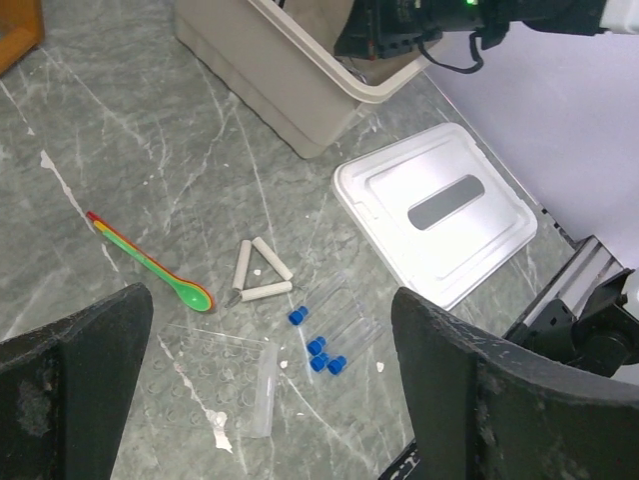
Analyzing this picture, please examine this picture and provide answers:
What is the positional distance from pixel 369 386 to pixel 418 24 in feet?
1.17

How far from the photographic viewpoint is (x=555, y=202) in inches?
29.69

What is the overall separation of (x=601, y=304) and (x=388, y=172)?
0.27 m

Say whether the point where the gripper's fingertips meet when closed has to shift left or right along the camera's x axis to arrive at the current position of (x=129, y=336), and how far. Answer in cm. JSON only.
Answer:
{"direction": "left", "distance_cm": 3.9}

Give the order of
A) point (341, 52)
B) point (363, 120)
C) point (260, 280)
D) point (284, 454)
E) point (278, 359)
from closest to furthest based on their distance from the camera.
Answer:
point (284, 454) → point (278, 359) → point (260, 280) → point (341, 52) → point (363, 120)

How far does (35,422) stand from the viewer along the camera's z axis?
7.7 centimetres

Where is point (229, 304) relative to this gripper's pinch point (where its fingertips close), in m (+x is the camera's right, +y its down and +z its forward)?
(-0.069, 0.043, 0.258)

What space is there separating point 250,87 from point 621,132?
0.54m

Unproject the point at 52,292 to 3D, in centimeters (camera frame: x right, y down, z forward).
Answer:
(-22.4, 4.4, 34.3)

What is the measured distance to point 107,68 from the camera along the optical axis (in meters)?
0.47

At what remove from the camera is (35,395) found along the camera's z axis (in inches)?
3.02

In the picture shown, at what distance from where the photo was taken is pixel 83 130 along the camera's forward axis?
16.57 inches

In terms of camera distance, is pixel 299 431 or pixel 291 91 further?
pixel 291 91

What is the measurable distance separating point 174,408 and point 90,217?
0.19 meters

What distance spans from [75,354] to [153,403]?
0.927 ft

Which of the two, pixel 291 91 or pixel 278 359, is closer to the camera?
pixel 278 359

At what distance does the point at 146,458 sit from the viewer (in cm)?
32.1

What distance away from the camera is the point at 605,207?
2.312ft

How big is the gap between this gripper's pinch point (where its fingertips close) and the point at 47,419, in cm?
7.9

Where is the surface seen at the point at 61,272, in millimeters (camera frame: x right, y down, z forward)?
(-222, 28, 353)

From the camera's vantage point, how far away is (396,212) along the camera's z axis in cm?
54.0

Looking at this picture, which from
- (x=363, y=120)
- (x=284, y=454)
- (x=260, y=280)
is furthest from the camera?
(x=363, y=120)

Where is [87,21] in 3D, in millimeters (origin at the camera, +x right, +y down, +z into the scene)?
(-273, -257, 485)

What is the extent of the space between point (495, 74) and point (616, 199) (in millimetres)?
270

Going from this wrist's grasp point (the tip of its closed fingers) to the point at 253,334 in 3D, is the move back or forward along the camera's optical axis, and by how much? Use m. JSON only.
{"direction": "forward", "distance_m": 0.256}

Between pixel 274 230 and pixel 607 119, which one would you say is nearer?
pixel 274 230

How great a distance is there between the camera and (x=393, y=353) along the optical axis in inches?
18.26
